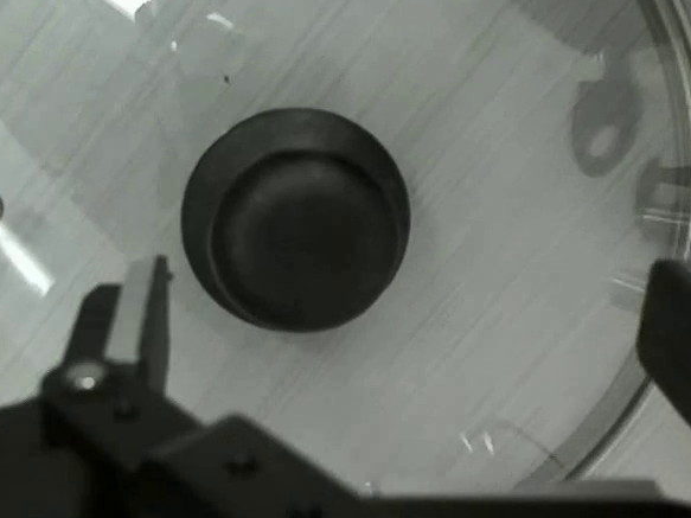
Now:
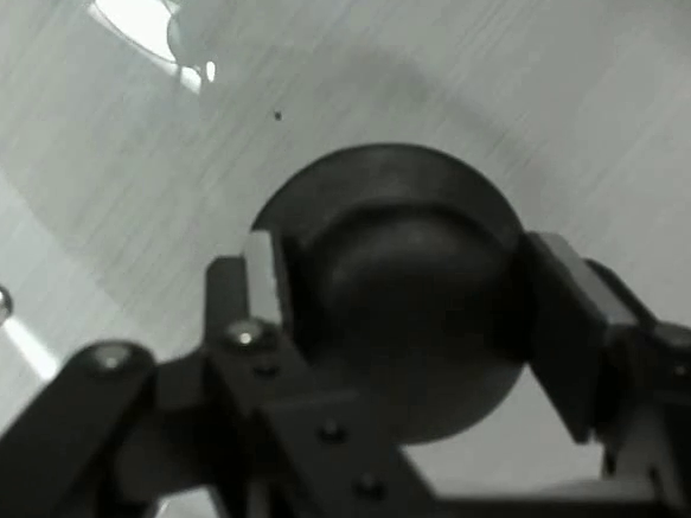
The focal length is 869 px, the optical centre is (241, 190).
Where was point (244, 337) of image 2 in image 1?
on the gripper
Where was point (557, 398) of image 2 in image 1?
on the gripper
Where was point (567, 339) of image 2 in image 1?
on the gripper
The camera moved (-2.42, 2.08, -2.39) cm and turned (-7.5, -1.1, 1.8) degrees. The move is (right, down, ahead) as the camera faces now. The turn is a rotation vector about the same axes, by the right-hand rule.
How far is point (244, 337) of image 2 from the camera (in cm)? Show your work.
In image 1: it moves with the camera, so can't triangulate
Estimated depth ≈ 12.5 cm
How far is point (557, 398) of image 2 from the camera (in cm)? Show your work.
In image 1: it moves with the camera, so can't triangulate
Estimated depth ≈ 15.0 cm
